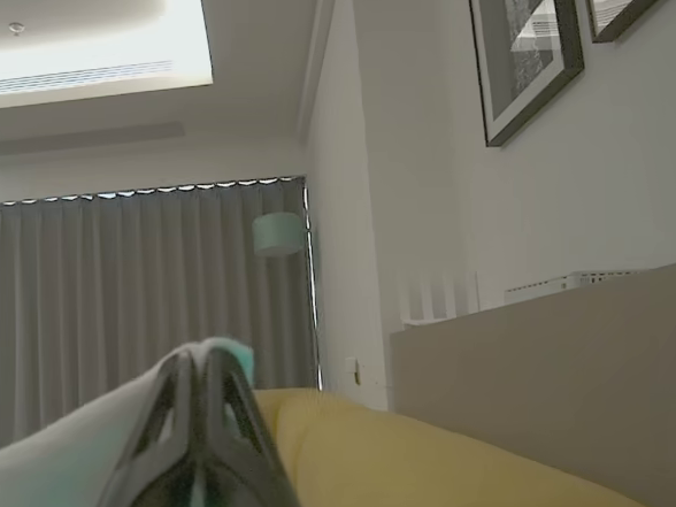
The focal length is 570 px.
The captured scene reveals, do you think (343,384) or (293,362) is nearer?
(343,384)

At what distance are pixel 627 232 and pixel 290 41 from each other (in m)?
2.253

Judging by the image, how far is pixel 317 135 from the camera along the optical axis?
10.917ft

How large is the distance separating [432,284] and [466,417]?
2.447ft

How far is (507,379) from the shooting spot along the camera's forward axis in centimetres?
103.6

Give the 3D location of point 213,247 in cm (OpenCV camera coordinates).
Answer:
(-87.3, -5.0, 397.1)

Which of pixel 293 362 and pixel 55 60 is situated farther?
pixel 293 362

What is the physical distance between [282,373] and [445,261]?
6.952ft

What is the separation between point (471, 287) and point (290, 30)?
1.702 metres

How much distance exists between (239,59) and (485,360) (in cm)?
247.6

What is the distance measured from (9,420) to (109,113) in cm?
222.0

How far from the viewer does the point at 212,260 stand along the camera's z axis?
3.947 m

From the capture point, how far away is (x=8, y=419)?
3482 mm

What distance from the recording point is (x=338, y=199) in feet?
9.014

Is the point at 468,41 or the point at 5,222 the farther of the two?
the point at 5,222

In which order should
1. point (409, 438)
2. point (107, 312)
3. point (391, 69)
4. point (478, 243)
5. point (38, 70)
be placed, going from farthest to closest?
1. point (107, 312)
2. point (38, 70)
3. point (391, 69)
4. point (478, 243)
5. point (409, 438)

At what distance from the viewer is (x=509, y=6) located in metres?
1.579

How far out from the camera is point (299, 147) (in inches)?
165.54

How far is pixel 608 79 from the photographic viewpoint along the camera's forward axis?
4.105ft

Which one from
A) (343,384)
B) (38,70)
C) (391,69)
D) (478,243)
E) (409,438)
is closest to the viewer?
(409,438)

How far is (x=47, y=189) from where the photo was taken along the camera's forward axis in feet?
12.706

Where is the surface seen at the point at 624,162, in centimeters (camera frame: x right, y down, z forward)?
(50.9, -15.9, 120.6)

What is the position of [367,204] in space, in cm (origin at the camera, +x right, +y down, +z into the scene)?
(9.1, -16.8, 209.4)
